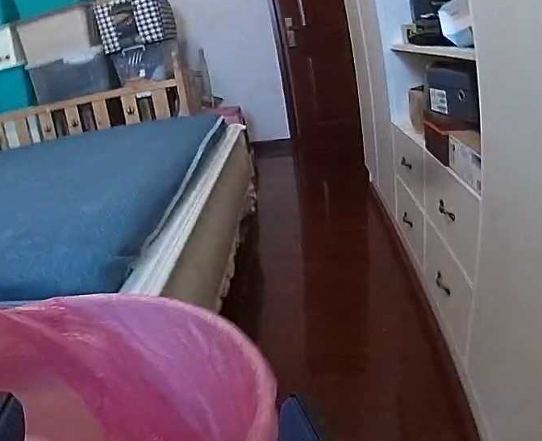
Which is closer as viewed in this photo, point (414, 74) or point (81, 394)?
point (81, 394)

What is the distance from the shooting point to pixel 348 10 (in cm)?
251.0

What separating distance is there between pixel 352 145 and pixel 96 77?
6.356ft

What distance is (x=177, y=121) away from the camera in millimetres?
2069

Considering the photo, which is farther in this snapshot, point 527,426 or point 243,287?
point 243,287

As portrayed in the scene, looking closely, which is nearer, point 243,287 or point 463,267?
point 463,267

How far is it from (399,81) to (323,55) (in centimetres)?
185.6

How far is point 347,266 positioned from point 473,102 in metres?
1.063

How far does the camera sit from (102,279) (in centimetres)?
80.2

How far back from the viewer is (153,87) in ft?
10.017

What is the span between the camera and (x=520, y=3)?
64.6cm

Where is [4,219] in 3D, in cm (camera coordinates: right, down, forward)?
(-61.0, -1.4, 103.3)

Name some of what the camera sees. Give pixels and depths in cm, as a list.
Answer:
- bin (225, 393): 25.2 cm

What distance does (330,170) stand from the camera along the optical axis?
3.403 m

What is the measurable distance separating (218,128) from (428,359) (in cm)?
125.4

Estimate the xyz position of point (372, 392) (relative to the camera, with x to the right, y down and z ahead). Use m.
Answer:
(0.299, 0.463, 1.319)

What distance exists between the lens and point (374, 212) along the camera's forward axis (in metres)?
2.602

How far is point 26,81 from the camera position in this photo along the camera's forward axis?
121.58 inches
